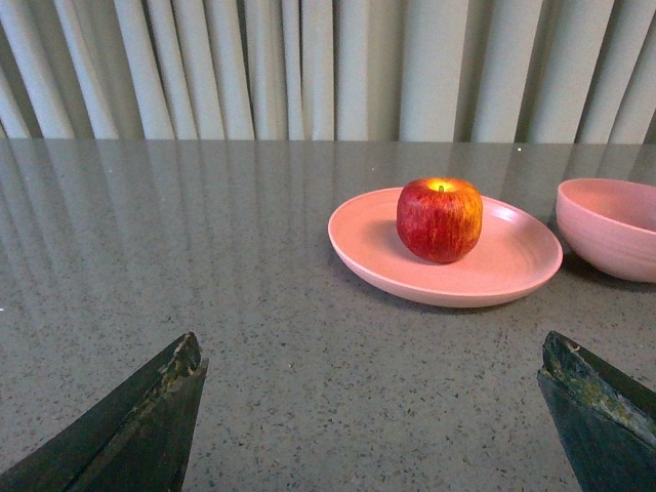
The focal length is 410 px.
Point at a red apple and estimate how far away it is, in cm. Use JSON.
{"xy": [440, 219], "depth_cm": 31.4}
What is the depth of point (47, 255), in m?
0.368
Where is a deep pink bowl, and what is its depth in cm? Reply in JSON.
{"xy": [610, 227], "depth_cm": 29.6}
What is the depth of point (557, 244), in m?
0.327
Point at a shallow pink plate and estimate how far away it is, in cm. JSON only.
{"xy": [513, 261], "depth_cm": 34.6}
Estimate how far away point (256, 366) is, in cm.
25.2
